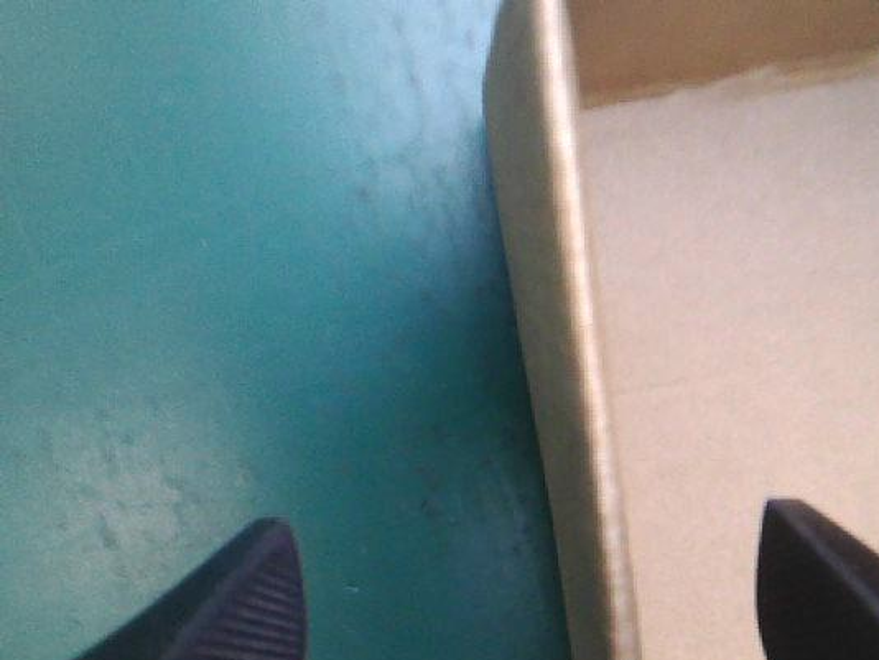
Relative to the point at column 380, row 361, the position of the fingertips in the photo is lower.
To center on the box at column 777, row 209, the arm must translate right.
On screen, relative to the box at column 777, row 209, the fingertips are lower.
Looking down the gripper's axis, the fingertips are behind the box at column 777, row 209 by 10 centimeters.
